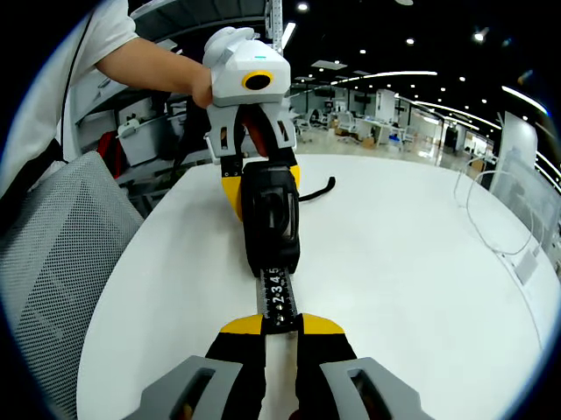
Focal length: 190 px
Need the closer of the point at (x=382, y=363) and the point at (x=336, y=92) to the camera. Reply in plain English.
The point at (x=382, y=363) is closer to the camera.
Find the distance between the point at (x=335, y=193) and the camera. Reply in plain English.
It's roughly 29cm from the lens.
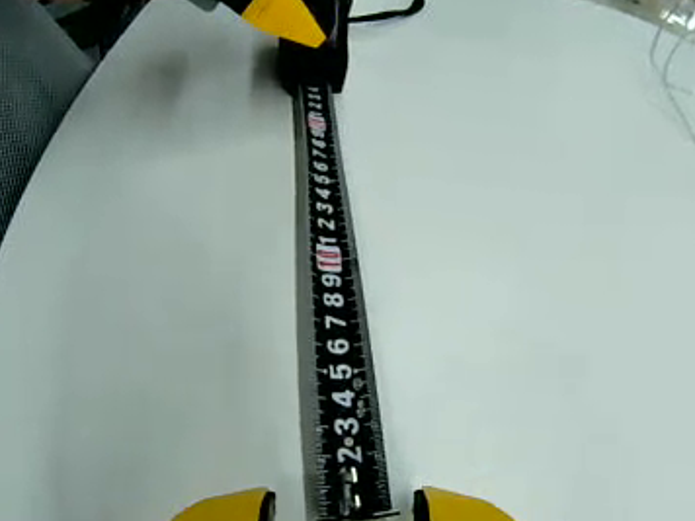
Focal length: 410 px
Need the closer of the point at (x=594, y=40) and the point at (x=157, y=106) to the camera. Reply in plain English.
The point at (x=157, y=106) is closer to the camera.
Find the distance between the point at (x=678, y=440) and the camera. Reply in plain English.
It's roughly 14cm from the lens.
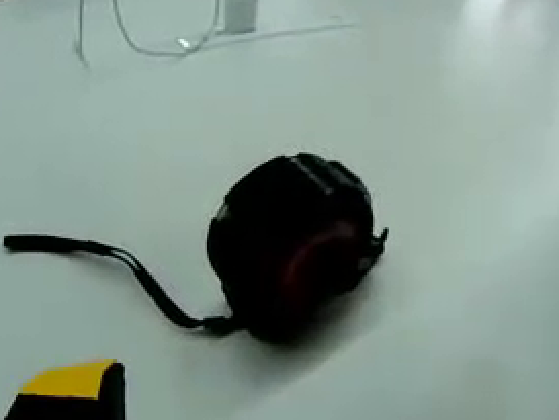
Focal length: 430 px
Need the closer of the point at (x=261, y=33) and the point at (x=461, y=177) to the camera. Reply in plain English.
The point at (x=461, y=177) is closer to the camera.
Find the distance between the point at (x=476, y=109) and the camera. Reply in plain English.
It's roughly 45cm from the lens.
